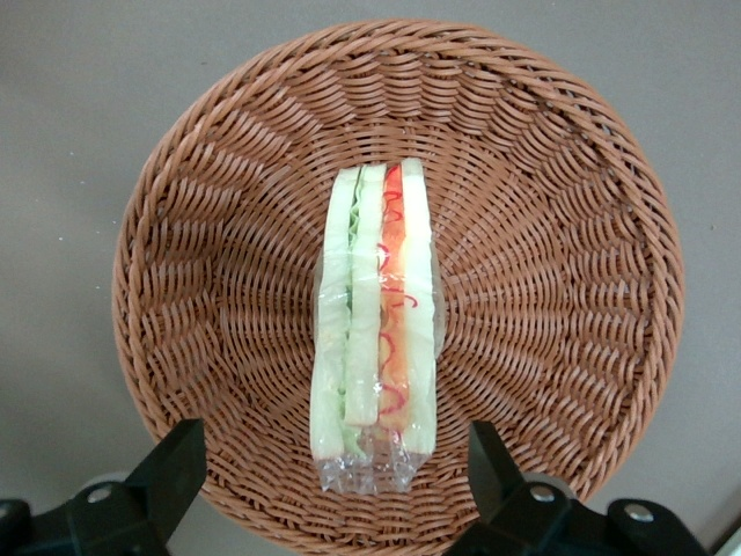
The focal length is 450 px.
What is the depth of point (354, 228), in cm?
21.2
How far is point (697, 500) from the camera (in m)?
0.314
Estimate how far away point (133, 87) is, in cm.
26.0
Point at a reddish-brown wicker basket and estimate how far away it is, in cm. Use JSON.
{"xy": [555, 265], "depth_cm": 26.6}
